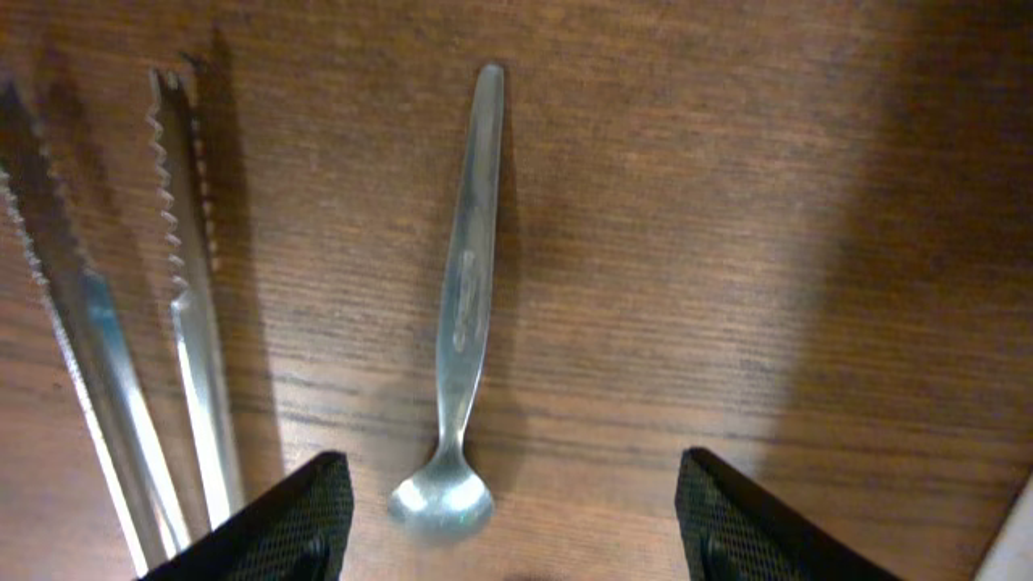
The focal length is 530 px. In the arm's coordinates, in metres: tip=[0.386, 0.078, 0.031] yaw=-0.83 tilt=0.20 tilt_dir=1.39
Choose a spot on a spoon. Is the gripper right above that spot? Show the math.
Spoon: at (443, 507)
Where the gripper would land: (535, 376)
Offset right in the image: about -0.025 m
Offset up in the image: about -0.041 m
Image right, in the arm's axes = (cos(yaw), sin(yaw)) = (cos(-0.83), sin(-0.83)) = (0.675, -0.738)
Image up, in the arm's axes = (-sin(yaw), cos(yaw)) = (0.738, 0.675)
Move = offset right * image right + offset up * image up = -0.025 * (0.675, -0.738) + (-0.041) * (0.738, 0.675) = (-0.047, -0.009) m
Goal = tip + move = (0.386, 0.078) + (-0.047, -0.009) = (0.339, 0.069) m
Distance to move = sqrt((-0.047)^2 + (-0.009)^2) = 0.048 m
Lined up (within 0.02 m)? 0.048 >= 0.02, so no
